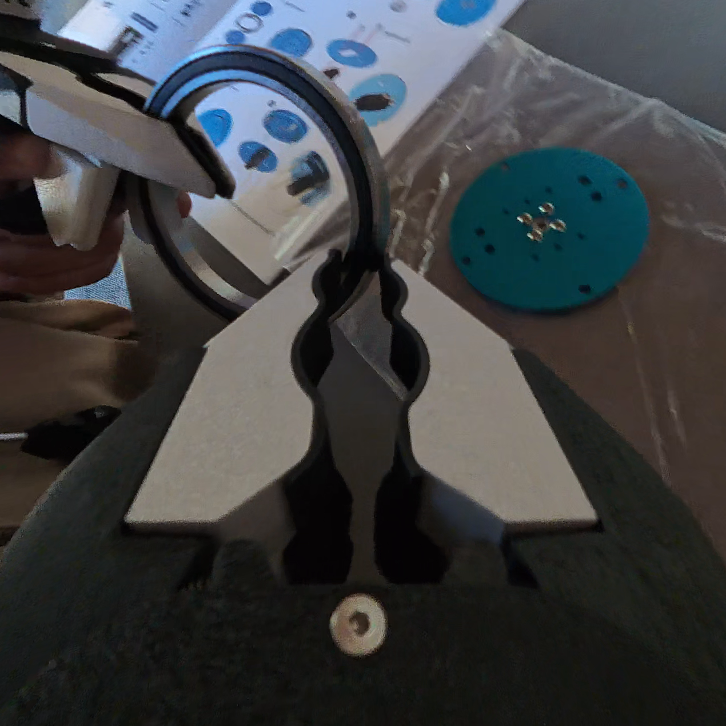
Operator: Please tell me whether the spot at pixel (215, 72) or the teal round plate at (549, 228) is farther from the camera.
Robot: the teal round plate at (549, 228)
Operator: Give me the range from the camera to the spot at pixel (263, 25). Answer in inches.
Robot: around 12.0 inches
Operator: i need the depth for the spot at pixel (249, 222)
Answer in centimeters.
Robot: around 26.3 centimeters
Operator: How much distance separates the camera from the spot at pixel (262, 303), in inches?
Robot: around 4.3 inches
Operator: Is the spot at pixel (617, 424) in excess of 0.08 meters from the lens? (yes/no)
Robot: yes
